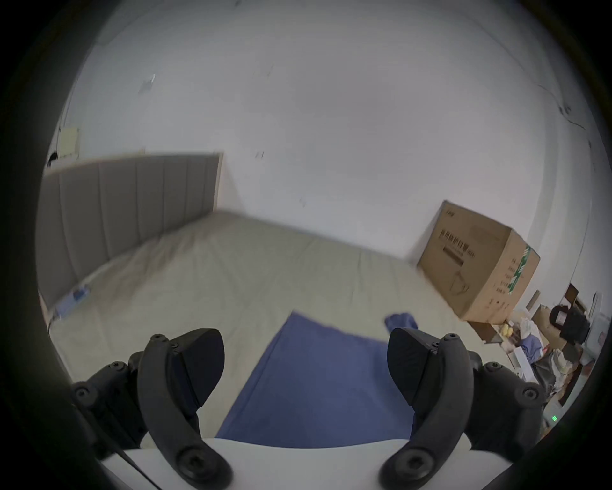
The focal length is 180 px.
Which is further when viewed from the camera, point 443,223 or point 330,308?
point 443,223

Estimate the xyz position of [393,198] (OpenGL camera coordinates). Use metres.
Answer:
(0.551, 0.299, -1.040)

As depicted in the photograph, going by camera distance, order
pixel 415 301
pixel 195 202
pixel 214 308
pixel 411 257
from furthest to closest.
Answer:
pixel 411 257
pixel 195 202
pixel 415 301
pixel 214 308

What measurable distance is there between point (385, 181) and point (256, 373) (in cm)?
112.9

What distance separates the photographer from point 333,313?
53.5 centimetres

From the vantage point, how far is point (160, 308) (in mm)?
355

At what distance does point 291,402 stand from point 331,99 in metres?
1.316

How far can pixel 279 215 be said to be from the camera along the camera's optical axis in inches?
45.45

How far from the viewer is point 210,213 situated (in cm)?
104.5

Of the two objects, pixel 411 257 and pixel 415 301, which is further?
pixel 411 257

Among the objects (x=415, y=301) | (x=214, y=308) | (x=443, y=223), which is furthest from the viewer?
(x=443, y=223)

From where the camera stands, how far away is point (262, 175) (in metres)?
1.063

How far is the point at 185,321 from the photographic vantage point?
0.357 meters

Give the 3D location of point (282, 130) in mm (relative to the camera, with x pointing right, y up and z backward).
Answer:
(-142, 694, -940)

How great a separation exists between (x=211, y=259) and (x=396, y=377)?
0.677 meters

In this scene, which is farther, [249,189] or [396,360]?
[249,189]

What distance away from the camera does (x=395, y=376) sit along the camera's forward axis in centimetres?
7.7

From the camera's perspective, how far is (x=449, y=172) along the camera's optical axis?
912 mm

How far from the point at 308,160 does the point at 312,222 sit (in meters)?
0.390

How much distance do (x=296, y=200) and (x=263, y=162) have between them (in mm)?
321

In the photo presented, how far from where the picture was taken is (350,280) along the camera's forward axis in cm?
73.9

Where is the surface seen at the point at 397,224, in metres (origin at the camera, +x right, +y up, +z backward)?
(0.607, 0.143, -1.101)

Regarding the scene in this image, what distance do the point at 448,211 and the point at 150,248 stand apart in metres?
1.622
